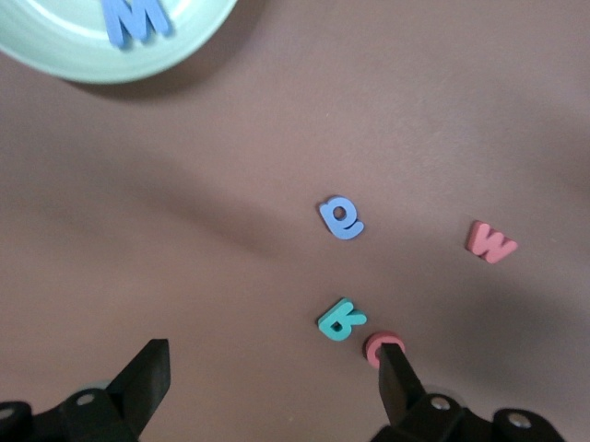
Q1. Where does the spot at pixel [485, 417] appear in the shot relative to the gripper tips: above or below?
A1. below

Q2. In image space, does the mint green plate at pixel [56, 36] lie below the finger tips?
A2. no

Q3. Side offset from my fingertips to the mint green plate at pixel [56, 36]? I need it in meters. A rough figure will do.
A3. 0.14 meters left

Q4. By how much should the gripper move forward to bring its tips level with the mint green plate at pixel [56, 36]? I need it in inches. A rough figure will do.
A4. 3 inches

